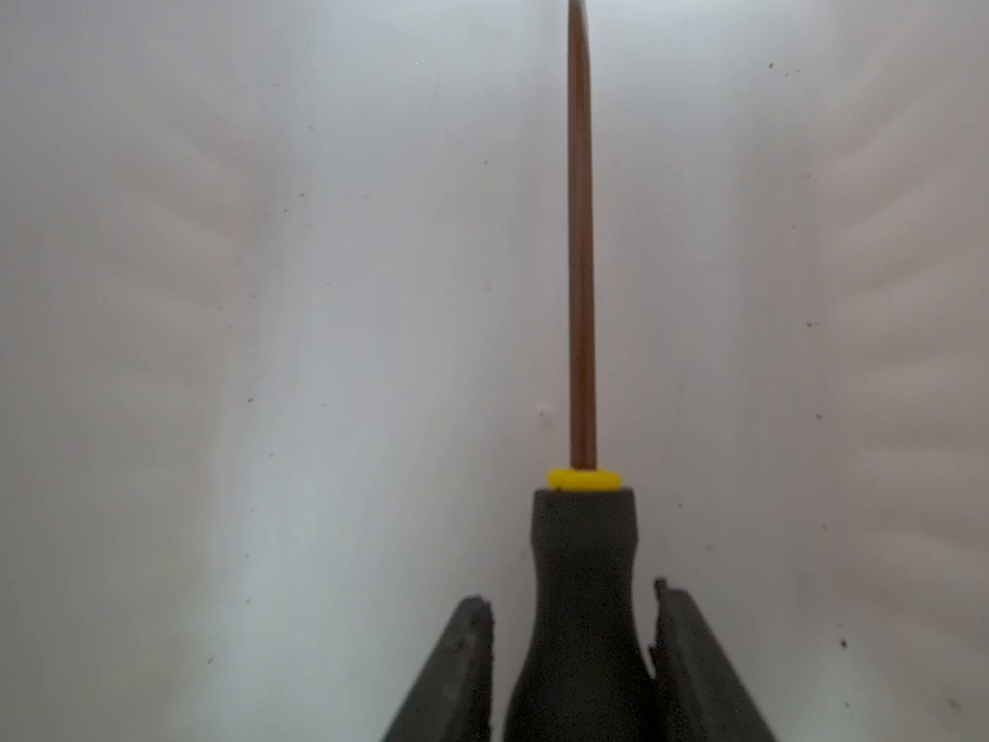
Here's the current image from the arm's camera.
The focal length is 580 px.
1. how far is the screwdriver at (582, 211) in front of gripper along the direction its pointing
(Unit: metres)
Approx. 0.059 metres
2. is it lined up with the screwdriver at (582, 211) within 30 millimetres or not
No
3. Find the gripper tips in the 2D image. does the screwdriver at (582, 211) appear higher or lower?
Higher
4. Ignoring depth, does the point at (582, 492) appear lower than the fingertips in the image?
No
